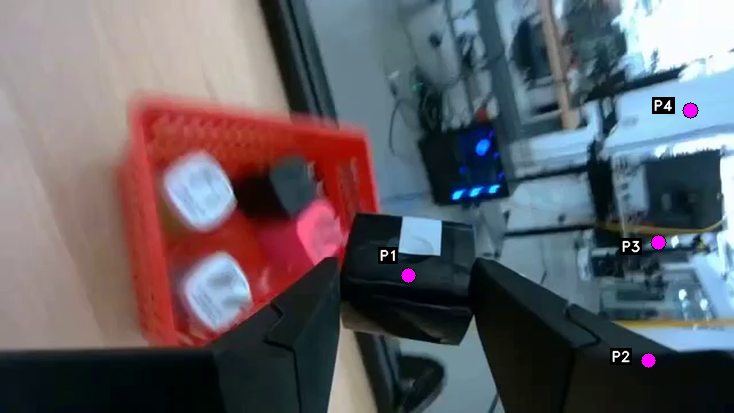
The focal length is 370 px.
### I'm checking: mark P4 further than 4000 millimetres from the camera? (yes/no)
no

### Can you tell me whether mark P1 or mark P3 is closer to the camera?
mark P1

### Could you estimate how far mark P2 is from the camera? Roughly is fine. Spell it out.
forty-five millimetres

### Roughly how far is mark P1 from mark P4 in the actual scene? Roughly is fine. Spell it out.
three thousand forty-nine millimetres

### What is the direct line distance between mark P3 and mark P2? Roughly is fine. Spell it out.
two thousand nine hundred millimetres

